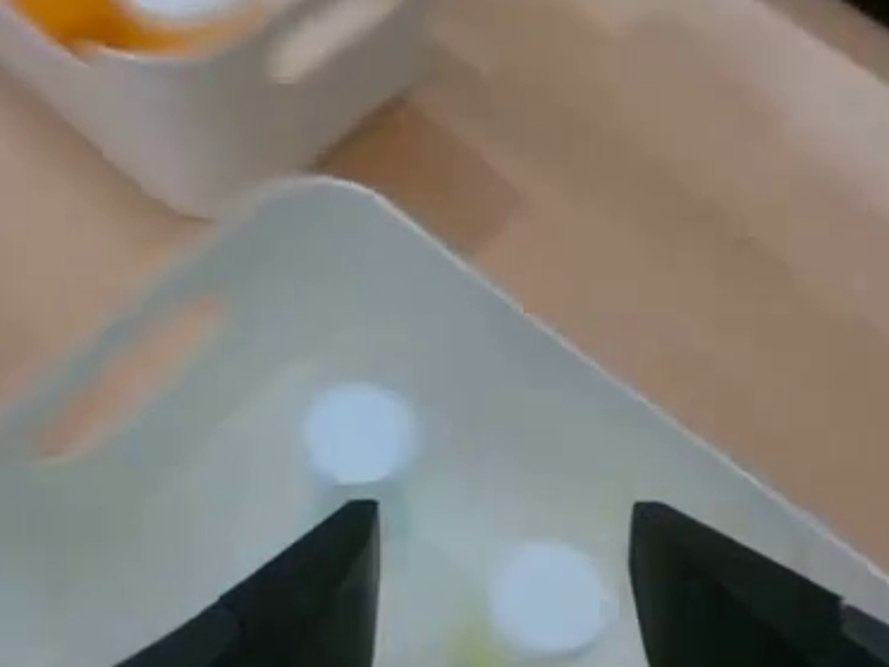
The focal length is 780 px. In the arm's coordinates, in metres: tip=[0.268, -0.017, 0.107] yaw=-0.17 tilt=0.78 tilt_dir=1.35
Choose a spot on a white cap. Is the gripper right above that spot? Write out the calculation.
White cap: pixel (550, 598)
Where the gripper would land: (462, 637)
Gap right in the image ≈ 0.026 m
Gap up in the image ≈ 0.010 m
Image right, in the arm's axes = (cos(yaw), sin(yaw)) = (cos(-0.17), sin(-0.17)) = (0.986, -0.169)
Image up, in the arm's axes = (-sin(yaw), cos(yaw)) = (0.169, 0.986)
Move = gap right × image right + gap up × image up = 0.026 × (0.986, -0.169) + 0.010 × (0.169, 0.986) = (0.027, 0.005) m
New position = tip + move = (0.268, -0.017) + (0.027, 0.005) = (0.295, -0.012) m
Length of the move = √(0.027² + 0.005²) = 0.027 m
Lined up (within 0.02 m)? 0.027 ≥ 0.02, so no
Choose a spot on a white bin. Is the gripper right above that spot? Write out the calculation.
White bin: pixel (211, 120)
Where the gripper would land: (462, 637)
Gap right in the image ≈ -0.077 m
Gap up in the image ≈ 0.141 m
Image right, in the arm's axes = (cos(yaw), sin(yaw)) = (cos(-0.17), sin(-0.17)) = (0.986, -0.169)
Image up, in the arm's axes = (-sin(yaw), cos(yaw)) = (0.169, 0.986)
Move = gap right × image right + gap up × image up = -0.077 × (0.986, -0.169) + 0.141 × (0.169, 0.986) = (-0.052, 0.152) m
New position = tip + move = (0.268, -0.017) + (-0.052, 0.152) = (0.216, 0.135) m
Length of the move = √((-0.052)² + 0.152²) = 0.161 m
Lined up (within 0.02 m)? 0.161 ≥ 0.02, so no
